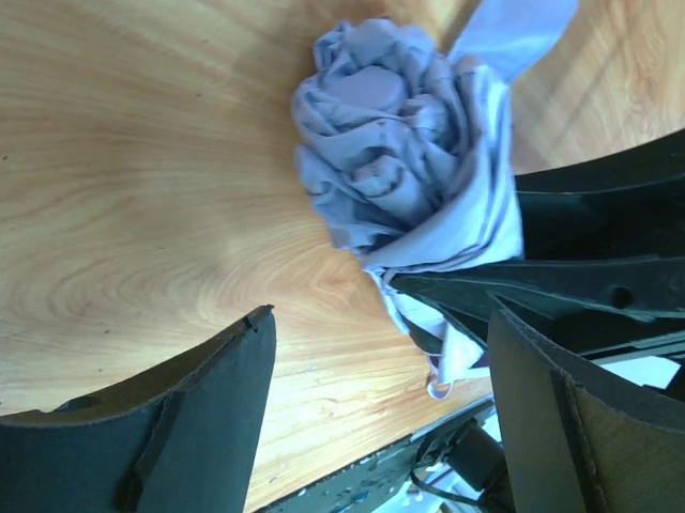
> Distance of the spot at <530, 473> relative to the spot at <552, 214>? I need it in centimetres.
11.7 cm
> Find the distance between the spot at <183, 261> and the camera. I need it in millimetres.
144 mm
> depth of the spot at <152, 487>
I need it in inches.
2.8 in
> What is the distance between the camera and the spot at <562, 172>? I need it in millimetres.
184 mm
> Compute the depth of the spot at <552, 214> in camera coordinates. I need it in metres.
0.186 m
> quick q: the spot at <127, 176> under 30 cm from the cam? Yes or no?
yes
